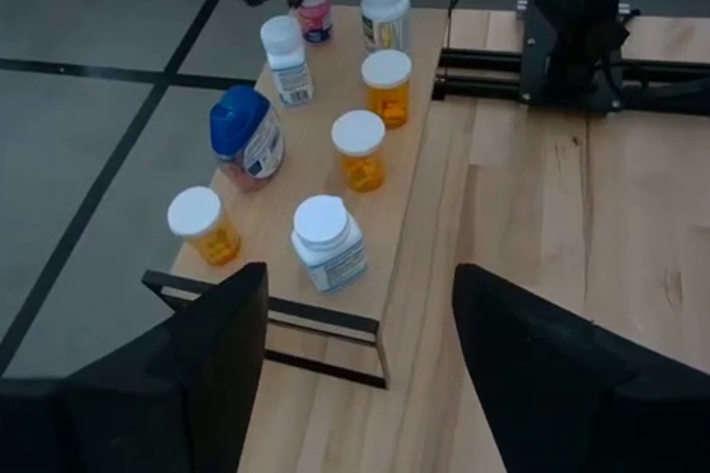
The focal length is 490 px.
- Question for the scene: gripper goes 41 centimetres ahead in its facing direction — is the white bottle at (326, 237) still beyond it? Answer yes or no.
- no
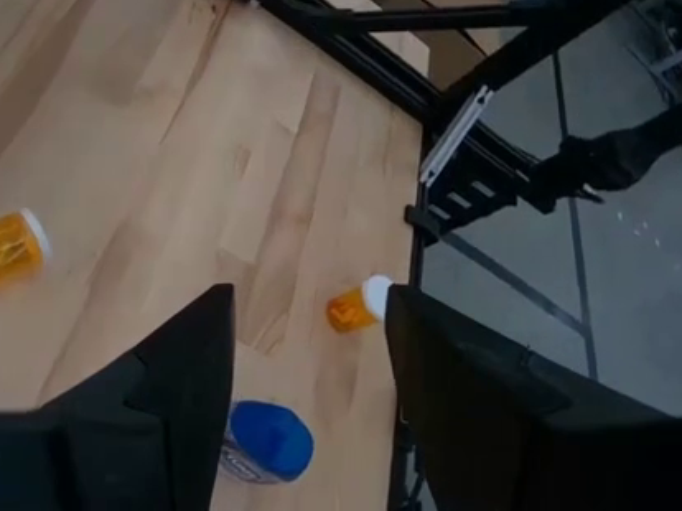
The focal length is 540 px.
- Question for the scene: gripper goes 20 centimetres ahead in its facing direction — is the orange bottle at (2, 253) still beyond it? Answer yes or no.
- yes
